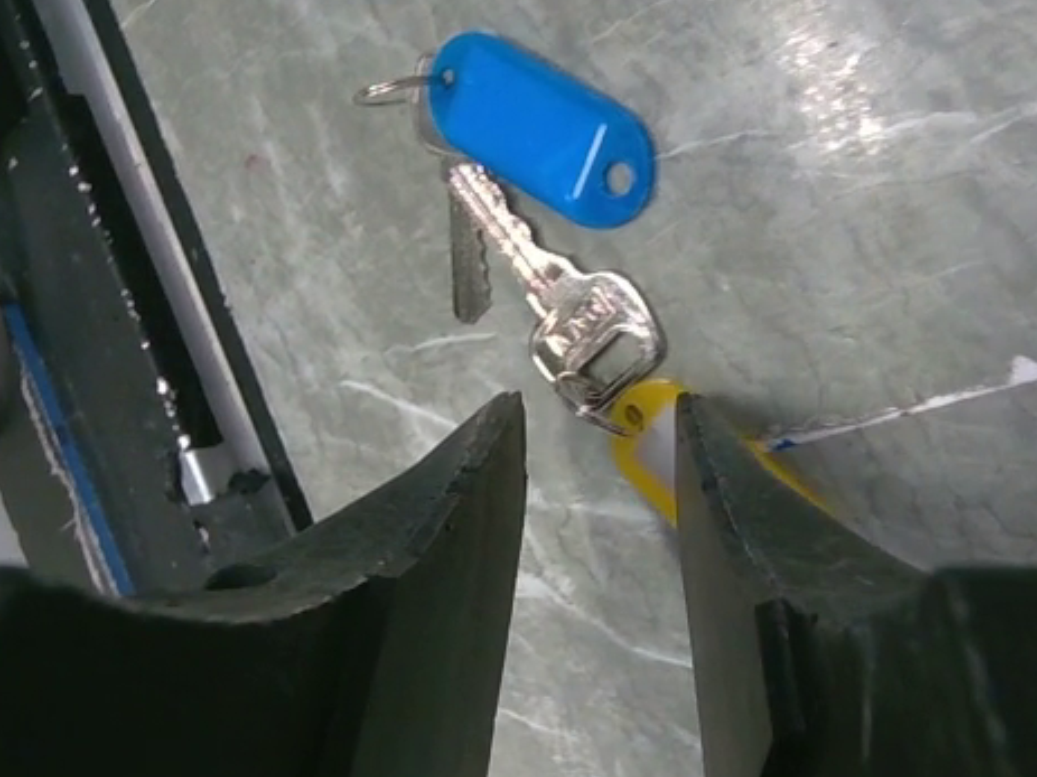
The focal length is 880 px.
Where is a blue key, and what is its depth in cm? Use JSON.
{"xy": [538, 128], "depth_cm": 15.1}
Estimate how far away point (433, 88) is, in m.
0.164
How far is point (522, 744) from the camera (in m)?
0.194
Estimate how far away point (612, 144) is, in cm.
14.6
